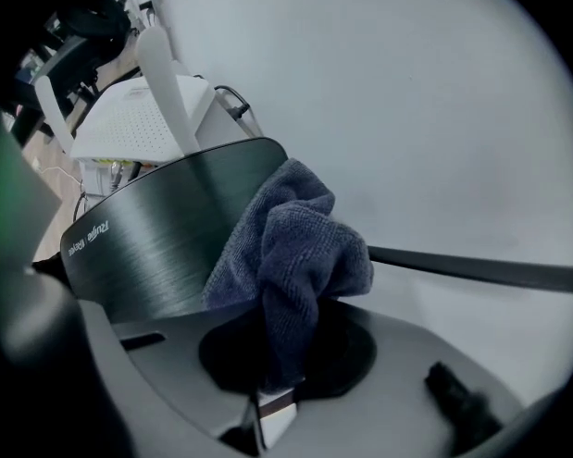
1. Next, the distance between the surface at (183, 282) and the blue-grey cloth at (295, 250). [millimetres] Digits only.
83
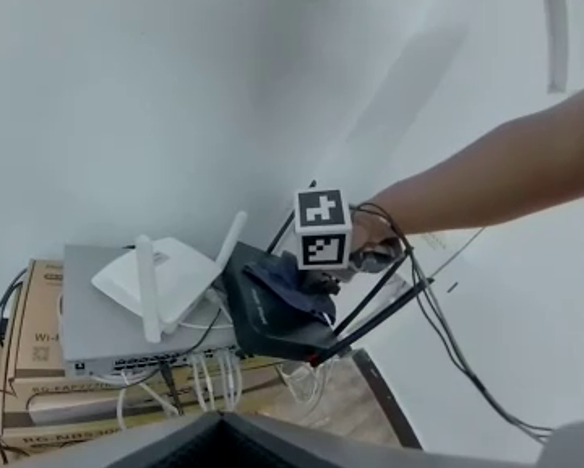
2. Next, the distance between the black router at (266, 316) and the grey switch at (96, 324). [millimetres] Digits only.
228
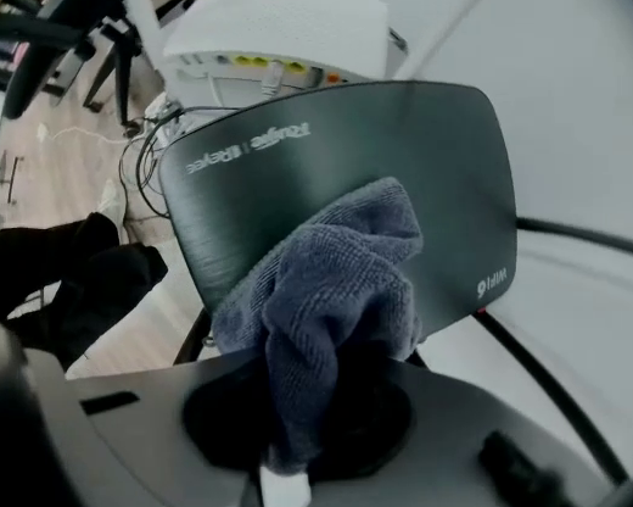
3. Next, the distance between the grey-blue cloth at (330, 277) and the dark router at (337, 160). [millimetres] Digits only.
61
